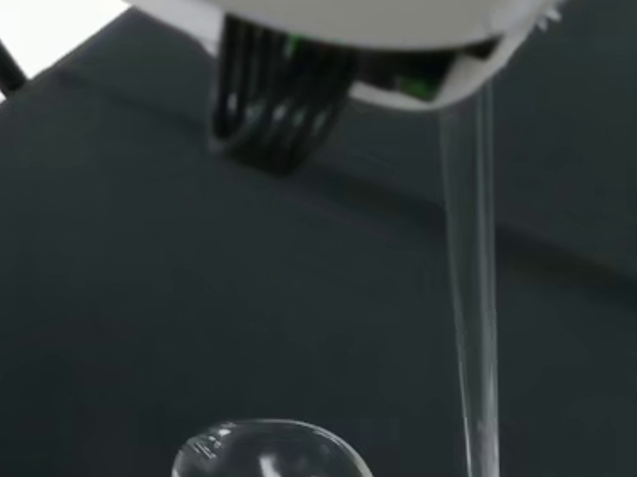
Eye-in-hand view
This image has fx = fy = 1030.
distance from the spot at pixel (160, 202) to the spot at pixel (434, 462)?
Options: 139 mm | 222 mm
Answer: 222 mm
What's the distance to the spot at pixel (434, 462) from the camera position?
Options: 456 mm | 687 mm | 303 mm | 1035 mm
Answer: 456 mm
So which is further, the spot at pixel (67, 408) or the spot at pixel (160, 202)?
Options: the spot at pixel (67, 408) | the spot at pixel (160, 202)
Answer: the spot at pixel (160, 202)
